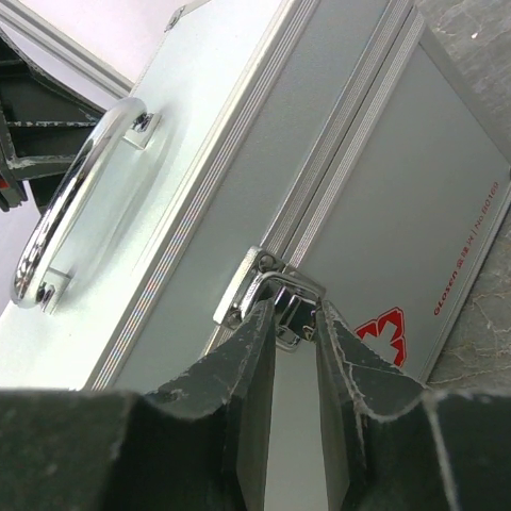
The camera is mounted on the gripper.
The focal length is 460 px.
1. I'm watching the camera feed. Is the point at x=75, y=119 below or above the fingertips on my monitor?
above
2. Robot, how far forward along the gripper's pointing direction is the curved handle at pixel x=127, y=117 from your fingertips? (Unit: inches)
2.6
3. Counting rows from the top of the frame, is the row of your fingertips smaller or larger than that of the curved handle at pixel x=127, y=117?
larger
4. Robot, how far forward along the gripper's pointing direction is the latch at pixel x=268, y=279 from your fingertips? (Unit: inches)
0.3
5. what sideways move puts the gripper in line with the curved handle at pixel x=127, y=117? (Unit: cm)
left by 6.3
